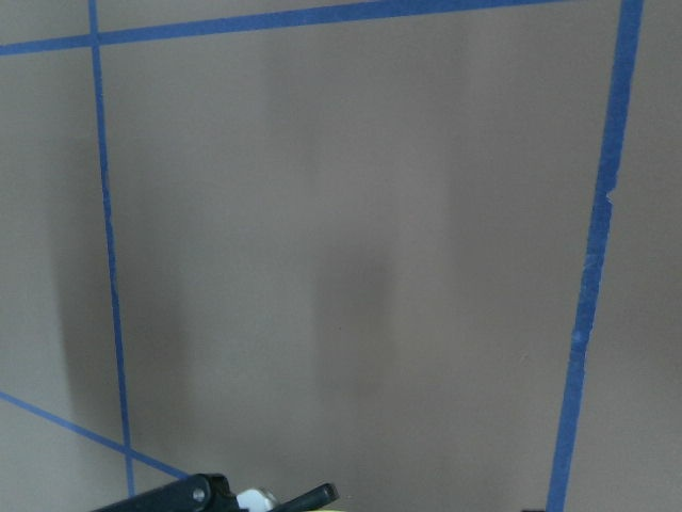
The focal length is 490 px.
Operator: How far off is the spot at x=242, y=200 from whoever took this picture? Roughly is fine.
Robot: Around 372mm
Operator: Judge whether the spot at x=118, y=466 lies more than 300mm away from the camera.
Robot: Yes
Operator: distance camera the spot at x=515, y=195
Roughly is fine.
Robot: Around 283mm
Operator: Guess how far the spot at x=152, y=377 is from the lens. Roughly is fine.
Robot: Around 462mm
